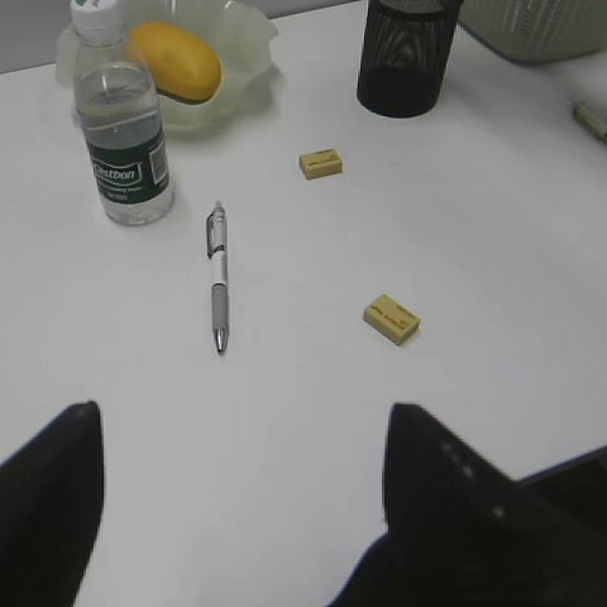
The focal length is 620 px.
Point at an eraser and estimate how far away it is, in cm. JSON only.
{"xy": [391, 318], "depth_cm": 42.3}
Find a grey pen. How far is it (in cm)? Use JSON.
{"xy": [218, 275], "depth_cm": 45.9}
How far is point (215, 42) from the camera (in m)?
0.653
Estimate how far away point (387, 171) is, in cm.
54.1
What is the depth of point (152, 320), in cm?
44.4
